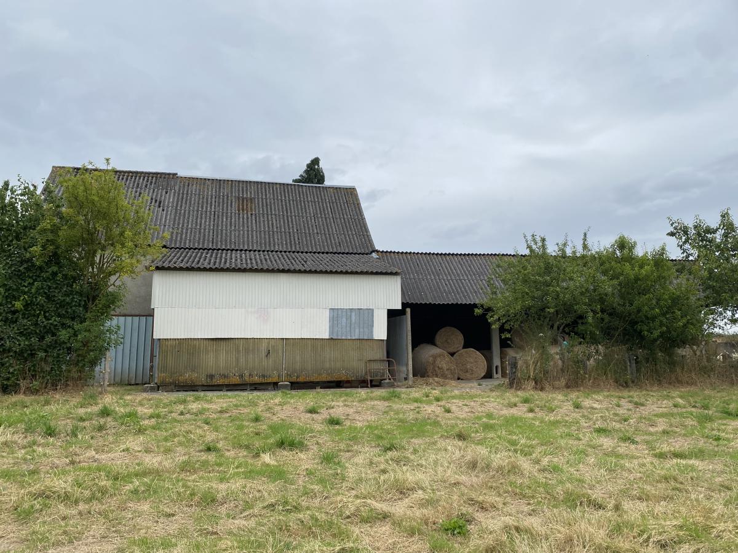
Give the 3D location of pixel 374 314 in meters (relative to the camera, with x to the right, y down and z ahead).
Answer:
(0.18, 1.20, 17.83)

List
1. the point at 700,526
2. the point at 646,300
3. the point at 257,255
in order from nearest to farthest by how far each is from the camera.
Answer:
the point at 700,526 < the point at 646,300 < the point at 257,255

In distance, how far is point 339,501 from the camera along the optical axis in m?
4.94

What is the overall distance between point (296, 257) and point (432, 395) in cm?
755

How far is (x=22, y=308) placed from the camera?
42.1 feet

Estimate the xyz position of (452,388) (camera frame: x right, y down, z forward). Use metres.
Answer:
(2.42, 3.24, 16.61)

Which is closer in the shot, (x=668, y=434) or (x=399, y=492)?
(x=399, y=492)

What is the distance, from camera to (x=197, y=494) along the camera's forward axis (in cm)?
515

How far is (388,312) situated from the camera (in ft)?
71.9

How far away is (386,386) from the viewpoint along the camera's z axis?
56.8 ft

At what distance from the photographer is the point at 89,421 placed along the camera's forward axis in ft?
29.4

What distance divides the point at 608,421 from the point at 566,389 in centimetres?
540

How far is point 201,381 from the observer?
16078mm

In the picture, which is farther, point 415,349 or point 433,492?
point 415,349

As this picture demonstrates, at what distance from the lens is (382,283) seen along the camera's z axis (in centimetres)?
1812

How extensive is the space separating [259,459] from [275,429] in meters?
1.89

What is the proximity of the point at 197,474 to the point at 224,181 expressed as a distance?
2011cm

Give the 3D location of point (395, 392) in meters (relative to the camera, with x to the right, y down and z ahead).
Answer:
(0.65, 2.89, 14.19)

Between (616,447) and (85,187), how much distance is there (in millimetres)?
12312

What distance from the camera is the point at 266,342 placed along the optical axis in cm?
1683

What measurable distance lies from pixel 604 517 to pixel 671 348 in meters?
13.7

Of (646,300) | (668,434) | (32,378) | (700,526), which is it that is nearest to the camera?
(700,526)

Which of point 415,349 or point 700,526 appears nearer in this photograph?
point 700,526
